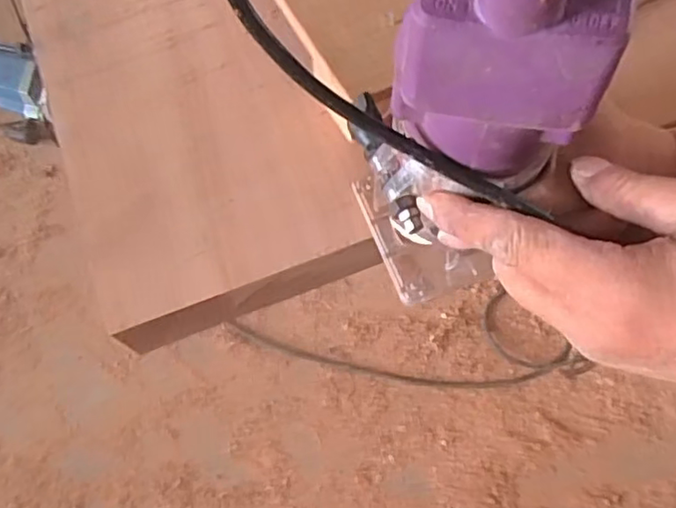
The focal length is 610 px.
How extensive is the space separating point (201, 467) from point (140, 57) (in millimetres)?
897

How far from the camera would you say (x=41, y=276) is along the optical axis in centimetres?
124.4

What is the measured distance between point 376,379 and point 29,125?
37.04 inches

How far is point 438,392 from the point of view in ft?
3.857

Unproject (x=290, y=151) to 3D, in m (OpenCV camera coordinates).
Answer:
(-0.031, -0.066, 0.394)

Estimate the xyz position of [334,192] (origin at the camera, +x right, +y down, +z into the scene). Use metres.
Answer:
(-0.002, -0.038, 0.382)

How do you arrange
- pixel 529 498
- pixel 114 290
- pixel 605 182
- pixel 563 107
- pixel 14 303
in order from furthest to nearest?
pixel 14 303 → pixel 529 498 → pixel 114 290 → pixel 605 182 → pixel 563 107

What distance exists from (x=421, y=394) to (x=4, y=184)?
3.271ft

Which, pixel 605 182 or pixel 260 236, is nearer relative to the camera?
pixel 605 182

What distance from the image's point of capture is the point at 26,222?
4.227 feet

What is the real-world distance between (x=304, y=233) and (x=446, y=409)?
87.7 centimetres

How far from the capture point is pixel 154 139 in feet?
1.298

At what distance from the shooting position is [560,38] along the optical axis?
0.183 m

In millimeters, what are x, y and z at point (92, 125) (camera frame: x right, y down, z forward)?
(-162, -85, 399)

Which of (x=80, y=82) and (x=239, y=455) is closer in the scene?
(x=80, y=82)

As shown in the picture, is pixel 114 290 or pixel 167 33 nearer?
pixel 114 290

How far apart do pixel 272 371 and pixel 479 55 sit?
105.8 centimetres

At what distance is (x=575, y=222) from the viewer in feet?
0.892

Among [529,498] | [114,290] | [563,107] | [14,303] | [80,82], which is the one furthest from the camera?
[14,303]

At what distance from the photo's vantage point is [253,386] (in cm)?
118.3

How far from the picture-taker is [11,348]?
1.199 metres

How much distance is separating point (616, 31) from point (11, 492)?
125.8 centimetres

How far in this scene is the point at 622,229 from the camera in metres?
0.266
